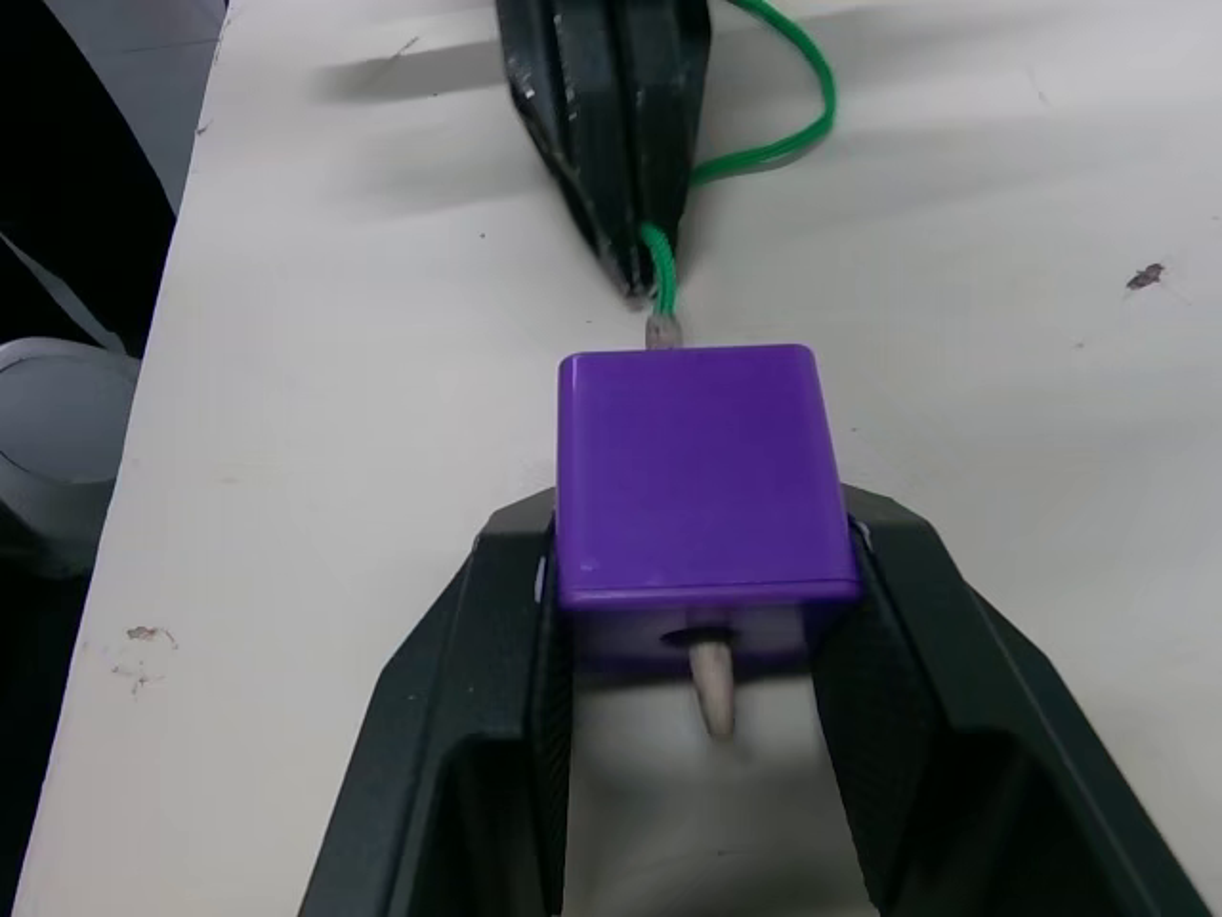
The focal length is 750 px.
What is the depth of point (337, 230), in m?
0.136
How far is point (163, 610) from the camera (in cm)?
10.0
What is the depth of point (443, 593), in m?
0.072
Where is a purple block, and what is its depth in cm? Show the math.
Pixel: (701, 516)
Endpoints: (559, 515), (841, 503)
Size in the image = sqrt((841 - 559)^2 + (515 - 503)^2) = 282 px
Actual size ≈ 2.9 cm
Depth = focal length * actual size / size in the image = 750 * 2.9 / 282 = 7.7 cm
